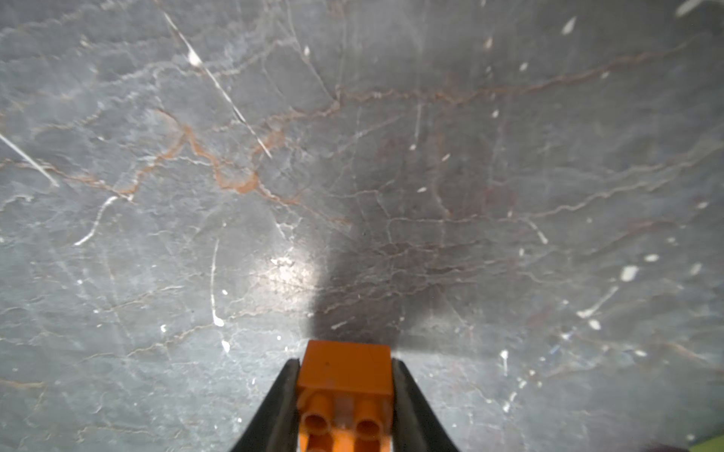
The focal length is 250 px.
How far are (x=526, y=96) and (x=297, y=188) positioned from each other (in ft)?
0.246

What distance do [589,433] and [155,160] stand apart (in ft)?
0.668

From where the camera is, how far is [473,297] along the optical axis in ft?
0.311

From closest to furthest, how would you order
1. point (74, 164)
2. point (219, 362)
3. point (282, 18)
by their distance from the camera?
point (282, 18)
point (74, 164)
point (219, 362)

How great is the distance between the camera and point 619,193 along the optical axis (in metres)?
0.079

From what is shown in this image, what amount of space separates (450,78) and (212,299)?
0.117m

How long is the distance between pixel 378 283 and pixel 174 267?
0.084m

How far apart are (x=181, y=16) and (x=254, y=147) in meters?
0.040

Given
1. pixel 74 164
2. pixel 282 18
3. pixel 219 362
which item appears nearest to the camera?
pixel 282 18

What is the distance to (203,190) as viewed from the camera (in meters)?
0.093

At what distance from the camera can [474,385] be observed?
107 millimetres

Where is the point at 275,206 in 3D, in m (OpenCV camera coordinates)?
(-0.026, -0.007, 0.092)

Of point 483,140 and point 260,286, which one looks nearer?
point 483,140

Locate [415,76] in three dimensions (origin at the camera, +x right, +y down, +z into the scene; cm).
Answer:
(2.0, -4.2, 7.5)

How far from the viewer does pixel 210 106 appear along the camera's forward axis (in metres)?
0.084

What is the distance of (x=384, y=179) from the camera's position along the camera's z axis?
85mm

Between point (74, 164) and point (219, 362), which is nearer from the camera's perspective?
point (74, 164)

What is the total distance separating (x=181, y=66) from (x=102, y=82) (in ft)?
0.097

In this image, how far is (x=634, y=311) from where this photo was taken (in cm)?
9.0

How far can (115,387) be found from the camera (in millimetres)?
132

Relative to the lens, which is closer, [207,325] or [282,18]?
[282,18]

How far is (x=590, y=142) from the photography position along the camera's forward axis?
76 millimetres

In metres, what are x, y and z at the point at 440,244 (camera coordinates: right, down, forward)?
(0.033, 0.006, 0.090)
